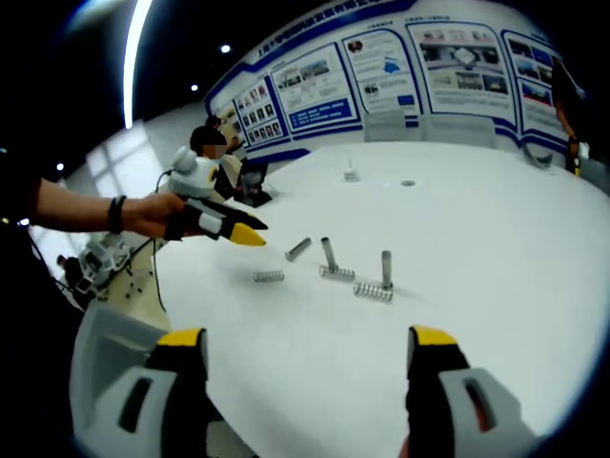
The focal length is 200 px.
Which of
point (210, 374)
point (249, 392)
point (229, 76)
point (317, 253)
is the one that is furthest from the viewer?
point (229, 76)

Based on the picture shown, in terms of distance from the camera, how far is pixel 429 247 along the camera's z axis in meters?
0.269

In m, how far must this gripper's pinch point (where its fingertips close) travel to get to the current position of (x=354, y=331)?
0.103

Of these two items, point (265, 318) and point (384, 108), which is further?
point (384, 108)

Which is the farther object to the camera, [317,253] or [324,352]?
[317,253]

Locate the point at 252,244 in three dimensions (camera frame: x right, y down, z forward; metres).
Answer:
(-0.078, 0.012, 0.274)

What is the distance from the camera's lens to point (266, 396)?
0.523 ft

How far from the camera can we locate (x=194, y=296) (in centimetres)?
33.3

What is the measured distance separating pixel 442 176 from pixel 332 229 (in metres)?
0.364

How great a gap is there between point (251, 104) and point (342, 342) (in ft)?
11.915

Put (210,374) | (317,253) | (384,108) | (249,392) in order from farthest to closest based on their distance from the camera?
1. (384,108)
2. (317,253)
3. (210,374)
4. (249,392)

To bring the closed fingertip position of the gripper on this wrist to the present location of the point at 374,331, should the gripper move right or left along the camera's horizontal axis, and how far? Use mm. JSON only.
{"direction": "right", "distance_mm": 69}

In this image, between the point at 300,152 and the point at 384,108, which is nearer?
the point at 384,108

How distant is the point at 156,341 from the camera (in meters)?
0.224

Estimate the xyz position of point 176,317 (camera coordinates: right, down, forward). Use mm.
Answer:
(-244, 150, 293)

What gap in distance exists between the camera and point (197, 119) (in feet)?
11.952

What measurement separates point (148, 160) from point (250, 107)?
2.490 metres

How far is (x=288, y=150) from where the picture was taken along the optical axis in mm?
2969

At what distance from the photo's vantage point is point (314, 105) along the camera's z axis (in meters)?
2.180

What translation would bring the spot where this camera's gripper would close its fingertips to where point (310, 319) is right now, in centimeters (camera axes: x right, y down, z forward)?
(-0.1, 4.2, 11.1)

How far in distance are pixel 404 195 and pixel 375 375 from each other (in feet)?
1.270

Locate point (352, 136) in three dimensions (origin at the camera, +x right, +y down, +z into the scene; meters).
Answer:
(0.539, -1.211, 2.186)

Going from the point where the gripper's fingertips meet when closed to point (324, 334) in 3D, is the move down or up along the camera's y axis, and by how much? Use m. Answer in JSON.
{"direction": "down", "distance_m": 0.052}

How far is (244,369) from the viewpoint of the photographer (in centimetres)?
19.2

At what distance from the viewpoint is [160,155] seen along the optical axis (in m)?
3.212

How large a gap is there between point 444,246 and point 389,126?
1.829 meters

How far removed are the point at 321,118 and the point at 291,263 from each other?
2481 mm
